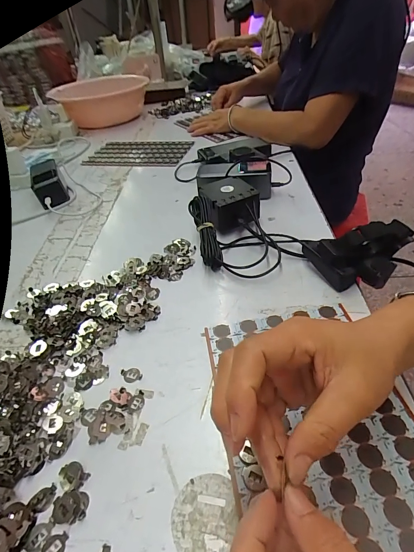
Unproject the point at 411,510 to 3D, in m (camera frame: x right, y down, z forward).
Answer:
(0.141, 0.161, 0.218)

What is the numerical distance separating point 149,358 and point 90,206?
0.393 metres

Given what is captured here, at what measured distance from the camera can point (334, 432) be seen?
0.582ft

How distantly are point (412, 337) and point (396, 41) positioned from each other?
2.311ft

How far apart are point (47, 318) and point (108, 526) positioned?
0.239 meters

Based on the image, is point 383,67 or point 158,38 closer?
point 383,67

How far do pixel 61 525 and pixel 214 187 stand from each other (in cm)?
42.8

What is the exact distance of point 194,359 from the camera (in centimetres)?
33.0

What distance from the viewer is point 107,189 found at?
67.4 cm

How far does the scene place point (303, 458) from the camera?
17.6 centimetres

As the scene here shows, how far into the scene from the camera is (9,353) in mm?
354

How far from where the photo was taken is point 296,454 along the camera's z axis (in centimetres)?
17.7

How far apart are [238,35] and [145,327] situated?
236.8cm

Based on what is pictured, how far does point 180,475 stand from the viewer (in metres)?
0.250

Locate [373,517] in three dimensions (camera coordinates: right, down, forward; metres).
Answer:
(0.114, 0.166, 0.217)

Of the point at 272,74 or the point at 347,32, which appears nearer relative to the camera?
the point at 347,32

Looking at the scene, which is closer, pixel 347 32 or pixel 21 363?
pixel 21 363

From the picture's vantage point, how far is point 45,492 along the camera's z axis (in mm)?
247

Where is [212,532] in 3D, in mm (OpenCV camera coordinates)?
(4, 179, 221)

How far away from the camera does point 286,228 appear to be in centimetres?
76.8

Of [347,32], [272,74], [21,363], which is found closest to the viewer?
[21,363]

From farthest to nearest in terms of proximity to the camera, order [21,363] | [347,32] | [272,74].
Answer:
[272,74] → [347,32] → [21,363]

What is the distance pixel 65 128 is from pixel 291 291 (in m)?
0.899
